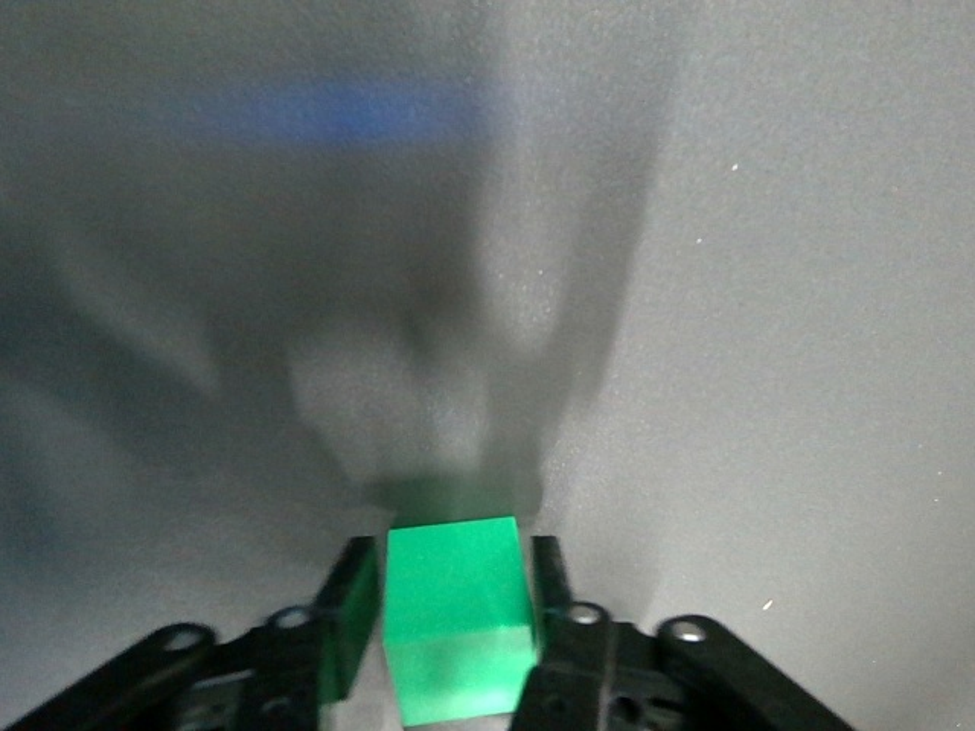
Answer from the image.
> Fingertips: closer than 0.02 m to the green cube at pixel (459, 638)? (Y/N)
N
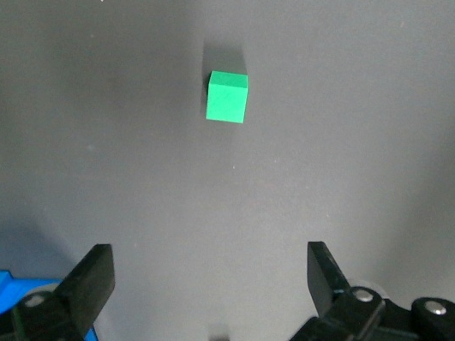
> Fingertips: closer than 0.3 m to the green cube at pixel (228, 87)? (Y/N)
Y
